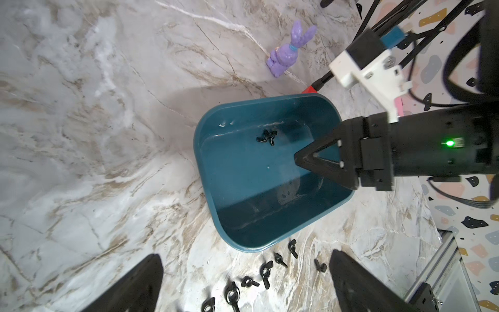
Q1. Figure out the distance from the fingertips to the purple bunny. Answer in a sentence.
A1. That's about 29.1 centimeters.

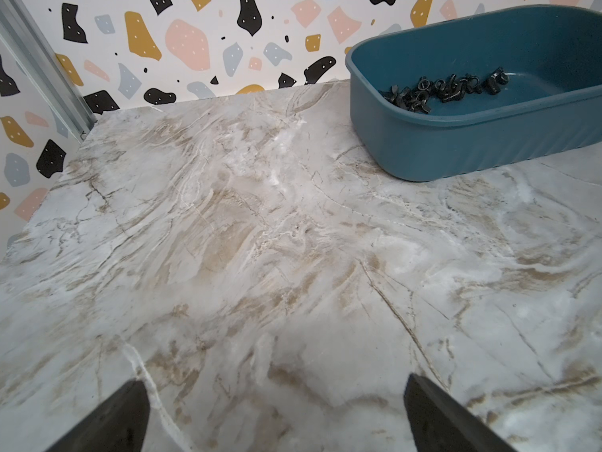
Q2. Figure out the distance from the fingertips to the teal storage box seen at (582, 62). Answer in a sentence.
A2. That's about 41.5 centimeters.

